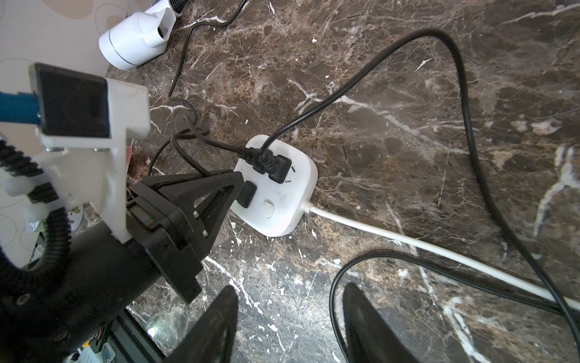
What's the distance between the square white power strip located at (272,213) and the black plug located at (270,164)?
51 millimeters
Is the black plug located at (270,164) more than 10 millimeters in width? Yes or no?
yes
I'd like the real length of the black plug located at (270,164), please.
50 millimeters
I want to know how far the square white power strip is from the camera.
222 millimeters
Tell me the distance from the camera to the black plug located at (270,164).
209 millimeters
